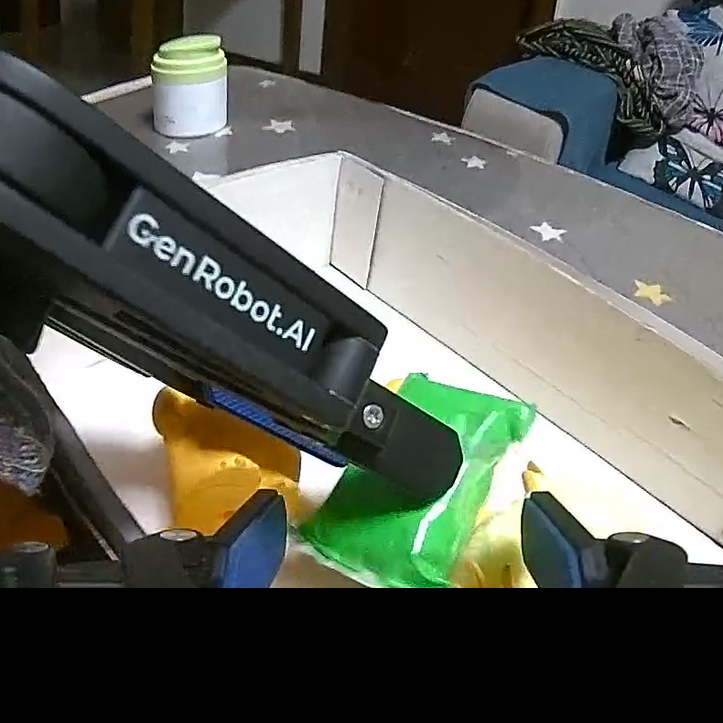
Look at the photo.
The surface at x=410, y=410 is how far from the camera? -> around 14.2 cm
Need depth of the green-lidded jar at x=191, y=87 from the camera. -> around 49.2 cm
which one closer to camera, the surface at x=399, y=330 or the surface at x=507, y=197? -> the surface at x=399, y=330
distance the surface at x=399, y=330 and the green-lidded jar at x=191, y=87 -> around 28.8 cm
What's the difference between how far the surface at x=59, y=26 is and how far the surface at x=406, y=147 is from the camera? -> around 279.2 cm
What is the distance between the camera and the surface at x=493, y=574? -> around 16.1 cm
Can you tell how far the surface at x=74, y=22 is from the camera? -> around 338.1 cm
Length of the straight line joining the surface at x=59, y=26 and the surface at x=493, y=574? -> around 392.9 cm
